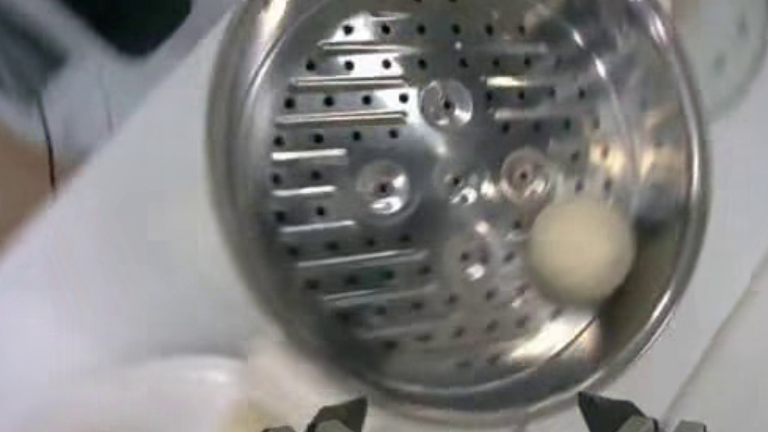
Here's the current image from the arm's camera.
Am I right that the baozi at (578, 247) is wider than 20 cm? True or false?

false

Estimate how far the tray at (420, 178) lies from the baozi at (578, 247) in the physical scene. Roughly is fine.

~12 cm

